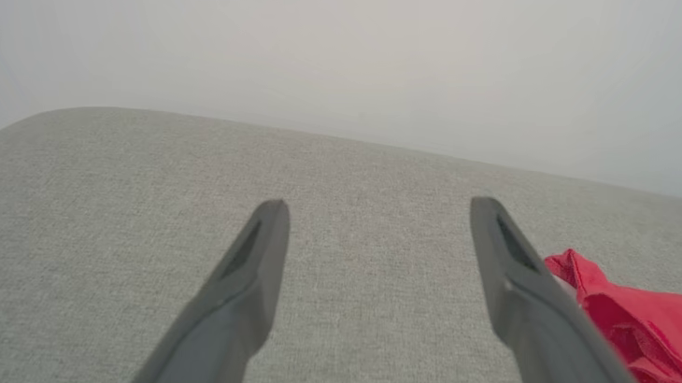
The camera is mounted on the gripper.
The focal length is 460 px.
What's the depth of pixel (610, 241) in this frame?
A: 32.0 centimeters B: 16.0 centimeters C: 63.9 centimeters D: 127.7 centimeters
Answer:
A
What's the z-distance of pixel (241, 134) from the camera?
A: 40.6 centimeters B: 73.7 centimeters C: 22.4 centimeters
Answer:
A
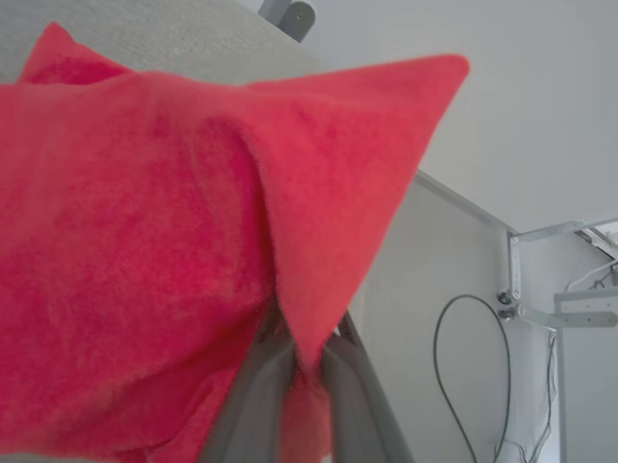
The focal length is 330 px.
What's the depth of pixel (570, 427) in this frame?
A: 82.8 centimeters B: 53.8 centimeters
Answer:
A
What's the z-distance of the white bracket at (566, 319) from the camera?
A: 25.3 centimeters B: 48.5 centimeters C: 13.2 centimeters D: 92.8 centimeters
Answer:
D
